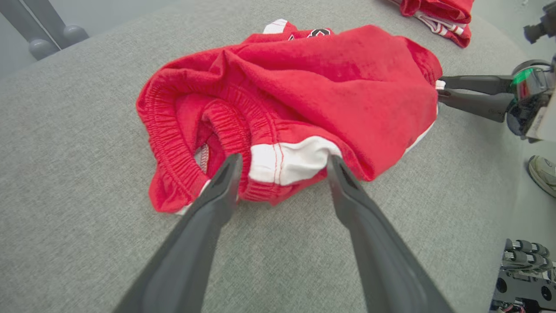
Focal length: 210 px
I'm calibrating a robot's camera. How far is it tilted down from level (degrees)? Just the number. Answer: 62
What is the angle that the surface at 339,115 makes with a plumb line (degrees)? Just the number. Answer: 70
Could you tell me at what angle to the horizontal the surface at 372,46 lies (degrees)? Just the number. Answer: 33
